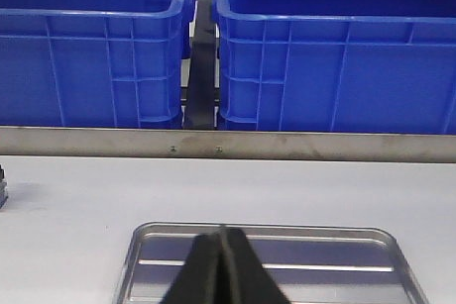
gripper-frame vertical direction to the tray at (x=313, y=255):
down
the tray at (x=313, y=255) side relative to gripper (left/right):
right
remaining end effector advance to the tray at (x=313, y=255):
25.5cm
